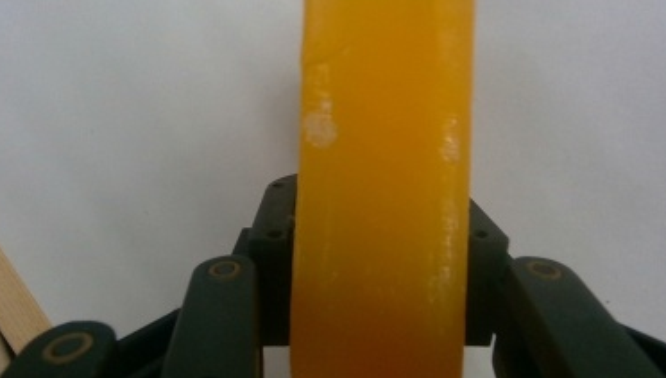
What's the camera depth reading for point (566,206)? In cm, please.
12.8
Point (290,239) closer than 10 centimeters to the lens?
yes
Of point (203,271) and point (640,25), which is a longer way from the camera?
point (640,25)
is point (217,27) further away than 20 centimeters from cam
no
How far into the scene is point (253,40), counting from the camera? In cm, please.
12.8
